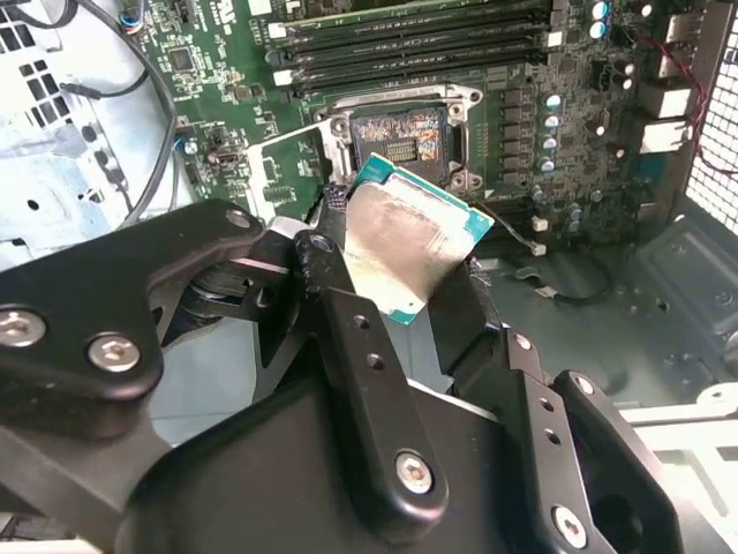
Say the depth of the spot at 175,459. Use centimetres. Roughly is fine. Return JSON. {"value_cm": 6}
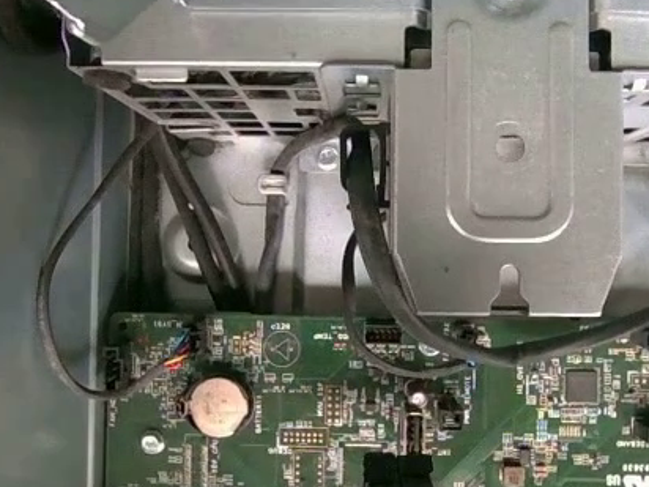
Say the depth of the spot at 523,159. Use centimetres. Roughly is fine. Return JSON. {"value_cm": 13}
